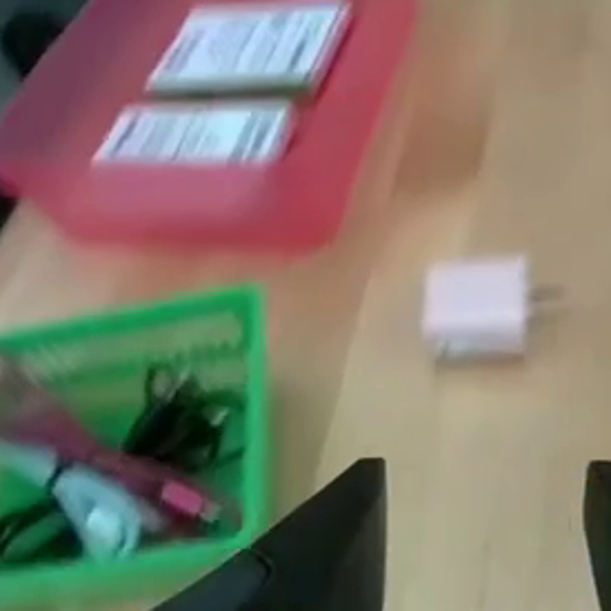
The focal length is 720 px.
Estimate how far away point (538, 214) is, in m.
0.36
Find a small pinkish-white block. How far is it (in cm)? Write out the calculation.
Pixel: (481, 312)
Opposite edges: (484, 255), (488, 359)
Span in pixels = √((488 − 484)² + (359 − 255)²) = 104 px
Physical span ≈ 4.6 cm
Distance from the camera = focal length × physical span ÷ span in pixels = 720 × 4.6 ÷ 104 = 31.8 cm
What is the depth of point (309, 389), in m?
0.32
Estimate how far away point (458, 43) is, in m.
0.46
